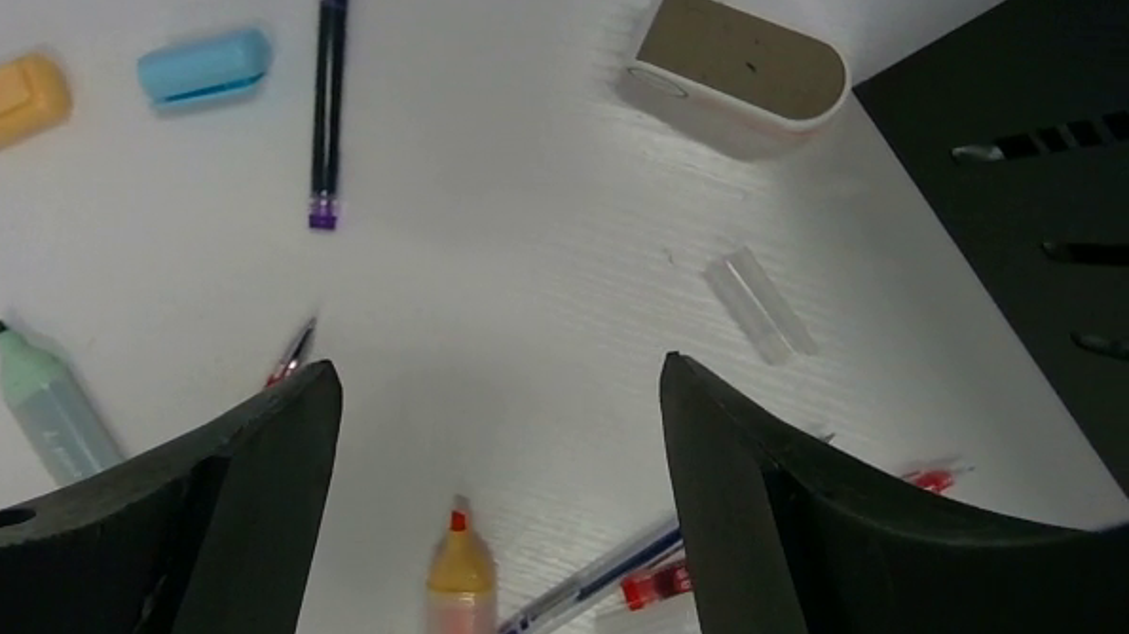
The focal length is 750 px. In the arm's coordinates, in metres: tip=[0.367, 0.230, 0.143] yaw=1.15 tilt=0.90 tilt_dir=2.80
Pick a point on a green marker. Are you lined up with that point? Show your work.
Green marker: pixel (42, 395)
Where the gripper would land if lowered straight down: (544, 341)
Gap right in the image ~ -0.180 m
Gap up in the image ~ -0.018 m
Image right, in the arm's axes = (cos(yaw), sin(yaw)) = (cos(1.15), sin(1.15)) = (0.408, 0.913)
Image up, in the arm's axes = (-sin(yaw), cos(yaw)) = (-0.913, 0.408)
Move = gap right * image right + gap up * image up = -0.180 * (0.408, 0.913) + (-0.018) * (-0.913, 0.408) = (-0.057, -0.172) m
Goal = tip + move = (0.367, 0.230) + (-0.057, -0.172) = (0.310, 0.058) m
Distance to move = sqrt((-0.057)**2 + (-0.172)**2) = 0.181 m
Lined up (within 0.02 m)? 0.181 >= 0.02, so no
